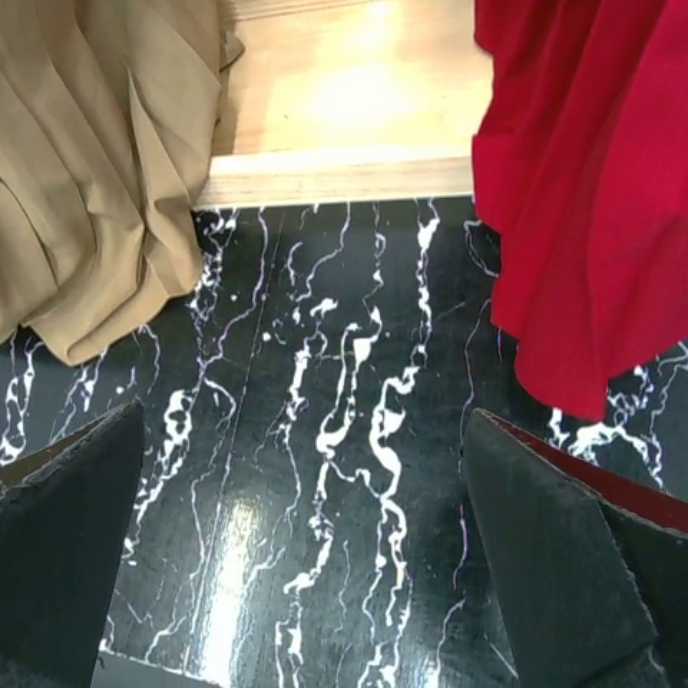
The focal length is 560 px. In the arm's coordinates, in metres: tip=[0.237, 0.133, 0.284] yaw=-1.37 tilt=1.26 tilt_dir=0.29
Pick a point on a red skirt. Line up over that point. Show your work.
Red skirt: pixel (615, 144)
Where the gripper would land: (407, 513)
Error right in the image ≈ 0.103 m
Error up in the image ≈ 0.097 m
Image right, in the arm's axes = (cos(yaw), sin(yaw)) = (cos(-1.37), sin(-1.37)) = (0.199, -0.980)
Image up, in the arm's axes = (-sin(yaw), cos(yaw)) = (0.980, 0.199)
Move = error right × image right + error up × image up = 0.103 × (0.199, -0.980) + 0.097 × (0.980, 0.199) = (0.116, -0.082) m
Target = tip + move = (0.237, 0.133) + (0.116, -0.082) = (0.353, 0.051) m
Distance to move = √(0.116² + (-0.082)²) = 0.142 m
Lined up already (within 0.02 m)? 0.142 ≥ 0.02, so no
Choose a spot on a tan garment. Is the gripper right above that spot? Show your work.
Tan garment: pixel (50, 122)
Where the gripper would land: (407, 513)
Error right in the image ≈ -0.196 m
Error up in the image ≈ 0.238 m
Image right, in the arm's axes = (cos(yaw), sin(yaw)) = (cos(-1.37), sin(-1.37)) = (0.199, -0.980)
Image up, in the arm's axes = (-sin(yaw), cos(yaw)) = (0.980, 0.199)
Move = error right × image right + error up × image up = -0.196 × (0.199, -0.980) + 0.238 × (0.980, 0.199) = (0.194, 0.239) m
Target = tip + move = (0.237, 0.133) + (0.194, 0.239) = (0.431, 0.372) m
Distance to move = √(0.194² + 0.239²) = 0.308 m
Lined up (within 0.02 m)? 0.308 ≥ 0.02, so no
